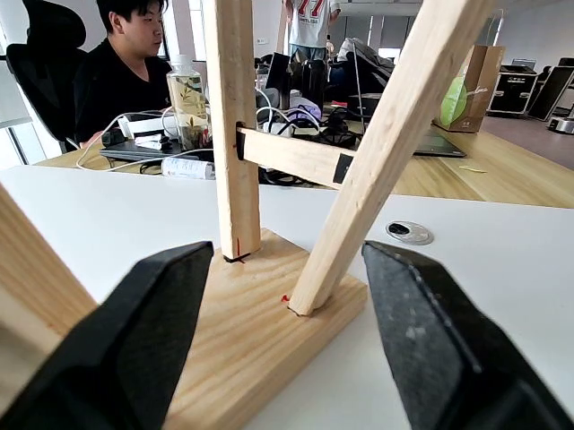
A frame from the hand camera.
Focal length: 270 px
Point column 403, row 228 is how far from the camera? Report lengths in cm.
36.5 cm
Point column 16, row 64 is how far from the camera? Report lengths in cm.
92.9 cm
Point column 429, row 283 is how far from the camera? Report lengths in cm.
6.4 cm
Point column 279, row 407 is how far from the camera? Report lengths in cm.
17.3 cm
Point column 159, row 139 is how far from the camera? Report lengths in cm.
63.3 cm
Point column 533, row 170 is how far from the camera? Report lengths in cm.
61.1 cm
